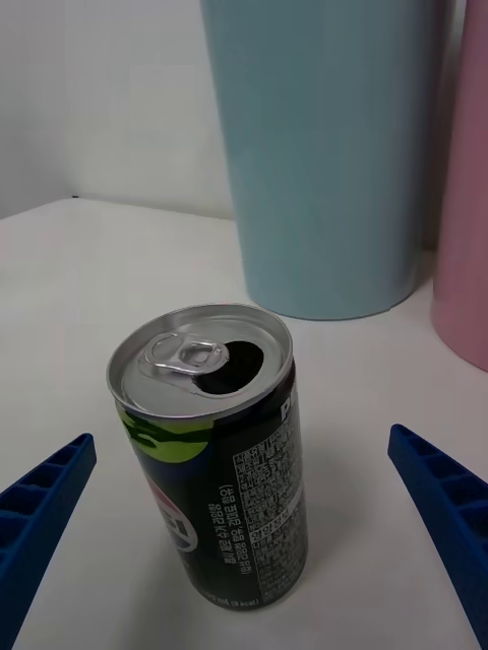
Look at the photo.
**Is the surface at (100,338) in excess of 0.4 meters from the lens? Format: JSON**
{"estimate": false}

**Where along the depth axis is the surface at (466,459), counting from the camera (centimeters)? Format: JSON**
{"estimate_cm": 18.6}

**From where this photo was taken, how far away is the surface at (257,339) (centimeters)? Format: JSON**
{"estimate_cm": 11.6}

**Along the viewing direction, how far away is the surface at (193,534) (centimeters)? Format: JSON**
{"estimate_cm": 12.1}

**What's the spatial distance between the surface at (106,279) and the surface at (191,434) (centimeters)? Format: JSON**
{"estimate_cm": 35.6}

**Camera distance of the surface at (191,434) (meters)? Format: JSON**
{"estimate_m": 0.095}

